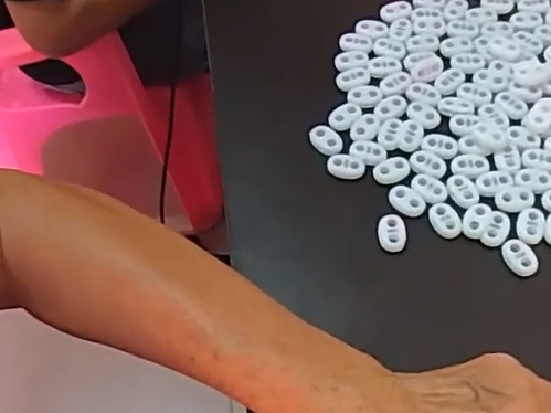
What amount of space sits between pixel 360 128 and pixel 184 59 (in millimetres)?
663

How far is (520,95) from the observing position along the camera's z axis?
1.333ft

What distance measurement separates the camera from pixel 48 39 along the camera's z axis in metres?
0.810

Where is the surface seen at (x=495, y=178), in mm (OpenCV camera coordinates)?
(130, -17, 375)

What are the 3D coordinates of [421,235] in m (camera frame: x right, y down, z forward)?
(0.084, 0.017, 0.364)

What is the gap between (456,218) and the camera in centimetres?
36.3

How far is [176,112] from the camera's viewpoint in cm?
107.9

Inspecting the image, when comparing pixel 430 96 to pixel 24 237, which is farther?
pixel 430 96

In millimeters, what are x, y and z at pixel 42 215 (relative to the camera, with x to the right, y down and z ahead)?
(-109, 5, 313)

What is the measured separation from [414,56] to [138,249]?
23.1 cm

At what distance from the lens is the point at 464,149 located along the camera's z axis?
38.8 centimetres

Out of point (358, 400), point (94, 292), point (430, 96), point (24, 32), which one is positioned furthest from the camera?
point (24, 32)

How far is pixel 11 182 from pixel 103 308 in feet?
0.255

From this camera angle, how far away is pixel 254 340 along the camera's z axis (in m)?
0.275

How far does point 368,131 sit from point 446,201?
67 millimetres

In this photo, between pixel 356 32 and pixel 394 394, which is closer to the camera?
pixel 394 394

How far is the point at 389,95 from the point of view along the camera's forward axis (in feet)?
1.362

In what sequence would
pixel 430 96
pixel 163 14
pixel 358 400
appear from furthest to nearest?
pixel 163 14, pixel 430 96, pixel 358 400

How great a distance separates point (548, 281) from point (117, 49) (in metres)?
0.789

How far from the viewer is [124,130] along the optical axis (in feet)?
3.540

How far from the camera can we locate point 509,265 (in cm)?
34.9

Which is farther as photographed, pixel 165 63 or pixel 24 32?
pixel 165 63
